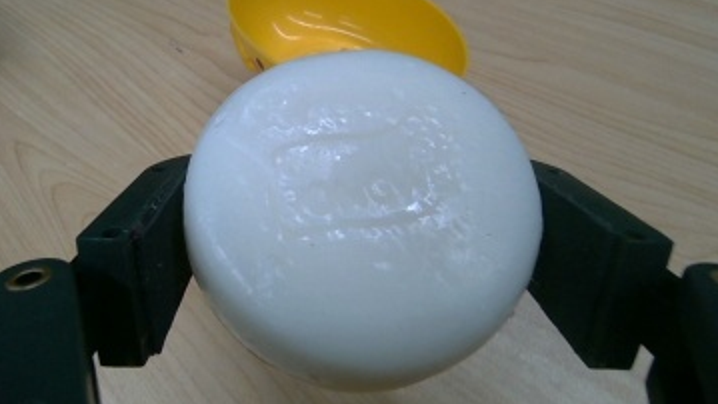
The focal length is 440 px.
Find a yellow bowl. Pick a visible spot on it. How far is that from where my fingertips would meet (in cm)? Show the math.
Where the fingertips would meet: pixel (347, 193), depth ≈ 11.2 cm
Yellow bowl: pixel (309, 7), depth ≈ 22.9 cm
Ahead = object depth − fingertip depth = 22.9 − 11.2 = 11.7 cm
Right of the fingertips ≈ -1.1 cm
Down from the fingertips ≈ -9.1 cm
Distance = √(ahead² + right² + down²) = √(11.7² + (-1.1)² + (-9.1)²) = 14.9 cm
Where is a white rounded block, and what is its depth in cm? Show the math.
Location: (363, 203)
Opposite edges: (189, 239), (538, 201)
Size in pixels = √((538 − 189)² + (239 − 201)²) = 351 px
True size ≈ 6.3 cm
Depth = focal length × true size ÷ size in pixels = 440 × 6.3 ÷ 351 = 7.9 cm
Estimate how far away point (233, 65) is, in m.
0.266
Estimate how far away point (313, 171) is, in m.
0.075
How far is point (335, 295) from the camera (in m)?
0.067
